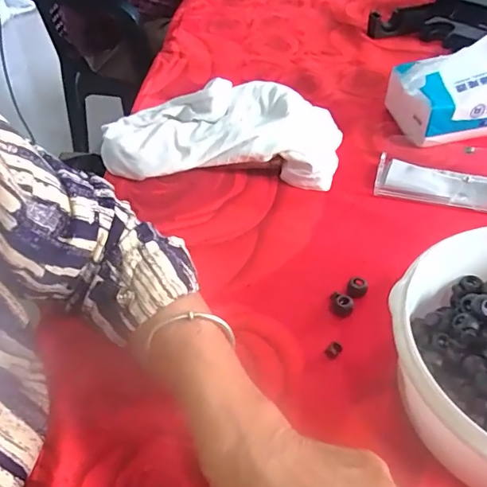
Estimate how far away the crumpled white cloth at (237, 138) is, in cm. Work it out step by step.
Opposite edges: (104, 126), (342, 141)
Actual size ~ 24.3 cm
Apparent size = sqrt((342 - 104)**2 + (141 - 126)**2) = 238 px
Focal length ~ 480 px
Distance from the camera = focal length * actual size / apparent size = 480 * 24.3 / 238 = 49.0 cm
